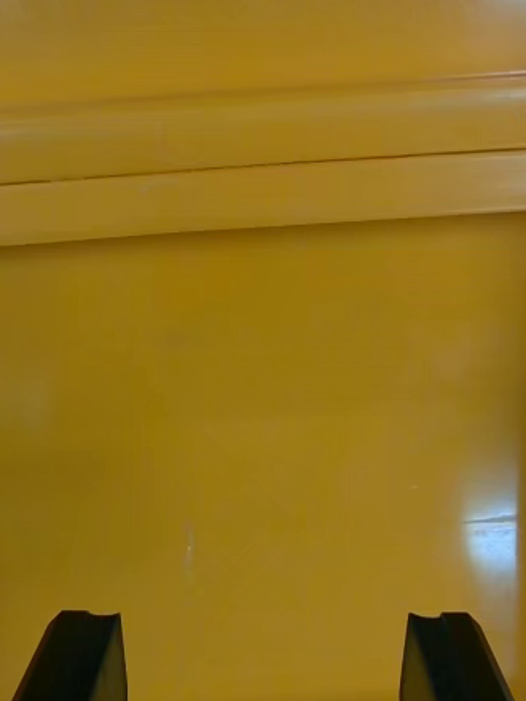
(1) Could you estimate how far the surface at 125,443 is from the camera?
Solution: 0.250 metres
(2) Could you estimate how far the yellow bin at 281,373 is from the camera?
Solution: 0.241 metres
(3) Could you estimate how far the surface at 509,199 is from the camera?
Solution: 0.156 metres
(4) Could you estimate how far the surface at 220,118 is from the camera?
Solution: 0.149 metres
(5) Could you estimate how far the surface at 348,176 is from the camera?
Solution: 0.154 metres
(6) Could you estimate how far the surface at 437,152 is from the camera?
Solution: 0.152 metres
